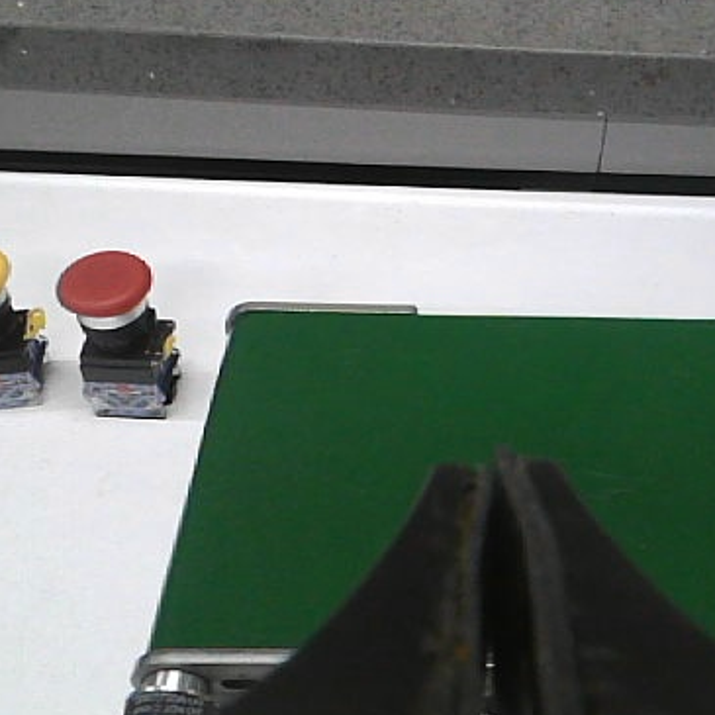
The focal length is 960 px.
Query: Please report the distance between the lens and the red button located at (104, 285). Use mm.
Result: approximately 406 millimeters
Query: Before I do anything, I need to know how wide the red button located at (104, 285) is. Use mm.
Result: approximately 37 millimeters
